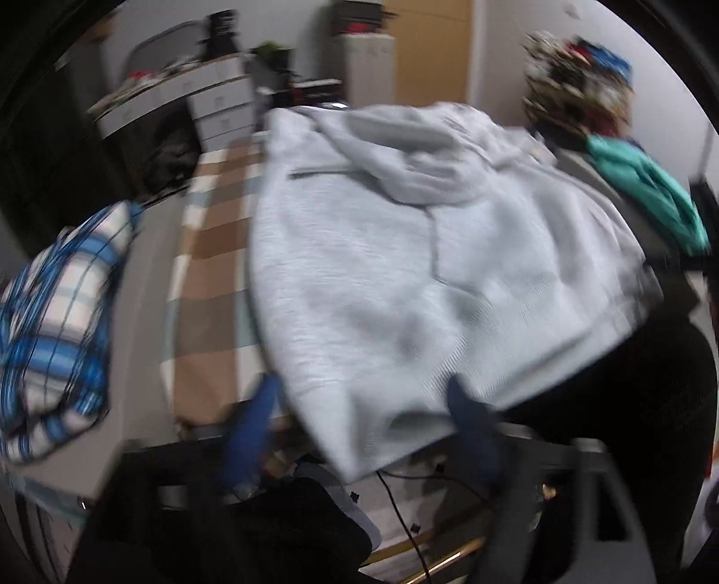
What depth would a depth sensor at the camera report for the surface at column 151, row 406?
roughly 5.8 inches
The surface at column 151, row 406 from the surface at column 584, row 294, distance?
roughly 14.6 inches
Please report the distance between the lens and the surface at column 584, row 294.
roughly 7.7 inches
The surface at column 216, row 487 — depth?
roughly 2.2 inches
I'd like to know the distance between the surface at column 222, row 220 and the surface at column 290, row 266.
roughly 6.1 inches
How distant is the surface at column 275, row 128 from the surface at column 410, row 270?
roughly 14.6 inches
